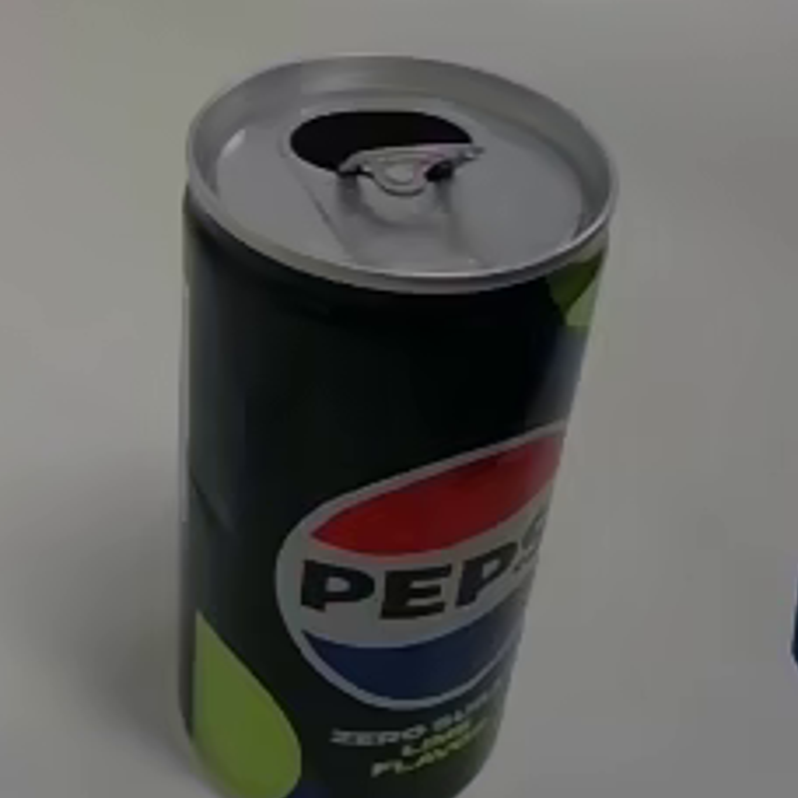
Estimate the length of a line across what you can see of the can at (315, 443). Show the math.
True size ≈ 4.9 cm
Edges: (182, 441), (560, 448)
Size in pixels = √((560 - 182)² + (448 - 441)²) = 378 px
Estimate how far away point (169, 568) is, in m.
0.243
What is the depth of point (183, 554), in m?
0.197
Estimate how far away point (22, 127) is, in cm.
36.9
